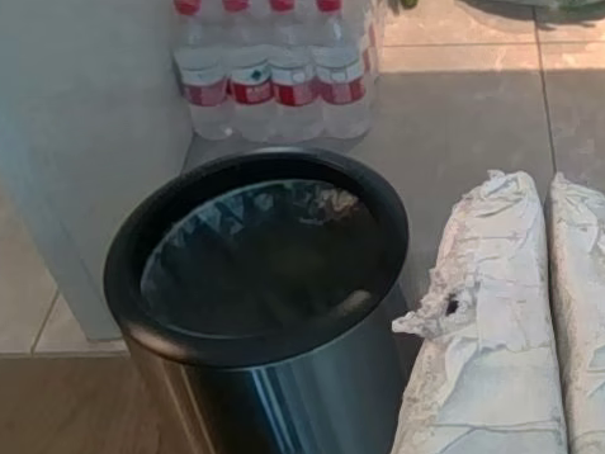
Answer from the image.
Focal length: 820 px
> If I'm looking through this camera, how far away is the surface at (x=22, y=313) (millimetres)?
1042 mm
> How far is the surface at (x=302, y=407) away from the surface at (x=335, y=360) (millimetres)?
45 mm
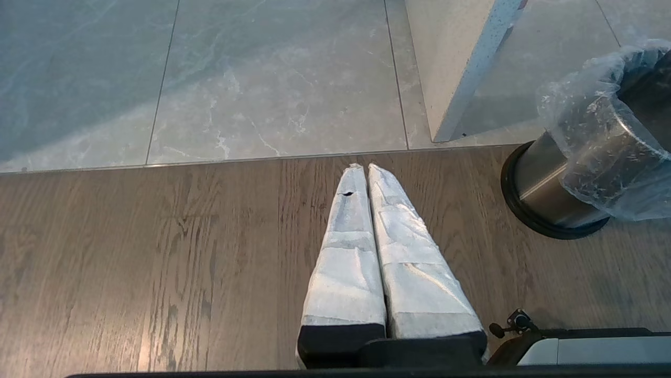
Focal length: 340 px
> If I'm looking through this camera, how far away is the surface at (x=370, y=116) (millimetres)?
844 mm
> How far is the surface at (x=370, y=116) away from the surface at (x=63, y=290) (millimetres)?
768 mm
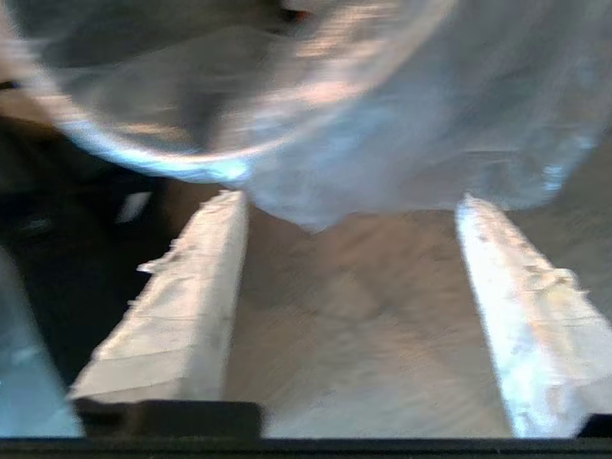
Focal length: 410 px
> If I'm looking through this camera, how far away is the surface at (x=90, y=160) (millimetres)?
438 mm
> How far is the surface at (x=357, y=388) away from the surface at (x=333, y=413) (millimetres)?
56 mm
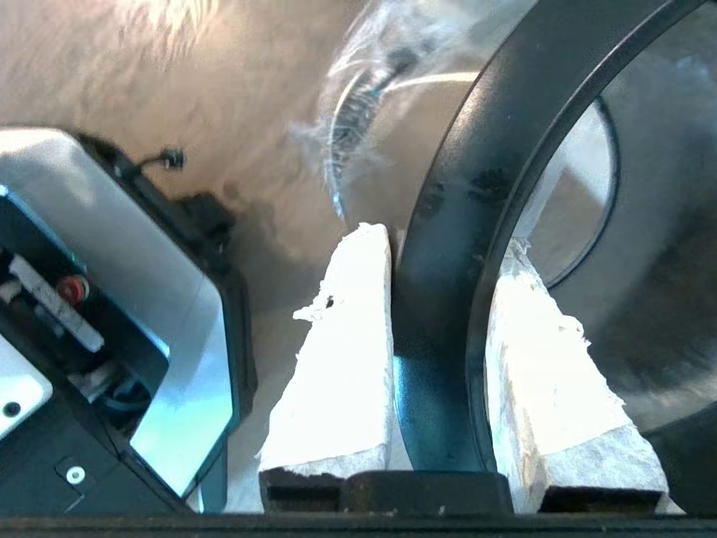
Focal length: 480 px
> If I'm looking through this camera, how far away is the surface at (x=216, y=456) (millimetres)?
581 mm
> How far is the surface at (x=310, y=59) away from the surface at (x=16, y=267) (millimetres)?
467 mm
